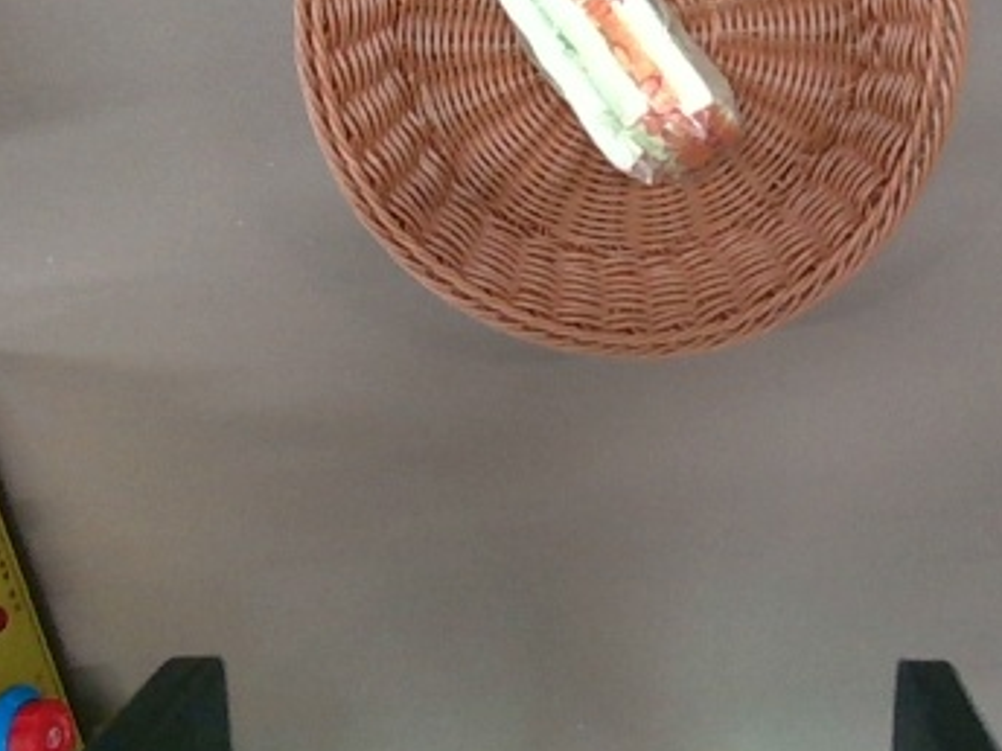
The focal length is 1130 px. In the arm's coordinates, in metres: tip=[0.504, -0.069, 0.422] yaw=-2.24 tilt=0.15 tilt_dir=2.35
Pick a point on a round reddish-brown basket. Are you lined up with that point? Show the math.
Round reddish-brown basket: pixel (415, 184)
Where the gripper would land: (638, 158)
Offset right in the image ~ -0.106 m
Offset up in the image ~ -0.006 m
Image right, in the arm's axes = (cos(yaw), sin(yaw)) = (cos(-2.24), sin(-2.24)) = (-0.620, -0.784)
Image up, in the arm's axes = (-sin(yaw), cos(yaw)) = (0.784, -0.620)
Move = offset right * image right + offset up * image up = -0.106 * (-0.620, -0.784) + (-0.006) * (0.784, -0.620) = (0.061, 0.087) m
Target = tip + move = (0.504, -0.069) + (0.061, 0.087) = (0.565, 0.018) m
Distance to move = sqrt(0.061**2 + 0.087**2) = 0.106 m
Lined up (within 0.02 m)? 0.106 >= 0.02, so no
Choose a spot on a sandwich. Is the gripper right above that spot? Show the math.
Sandwich: pixel (607, 33)
Where the gripper would land: (638, 158)
Offset right in the image ~ -0.009 m
Offset up in the image ~ 0.068 m
Image right, in the arm's axes = (cos(yaw), sin(yaw)) = (cos(-2.24), sin(-2.24)) = (-0.620, -0.784)
Image up, in the arm's axes = (-sin(yaw), cos(yaw)) = (0.784, -0.620)
Move = offset right * image right + offset up * image up = -0.009 * (-0.620, -0.784) + 0.068 * (0.784, -0.620) = (0.059, -0.035) m
Target = tip + move = (0.504, -0.069) + (0.059, -0.035) = (0.563, -0.104) m
Distance to move = sqrt(0.059**2 + (-0.035)**2) = 0.069 m
Lined up (within 0.02 m)? 0.069 >= 0.02, so no
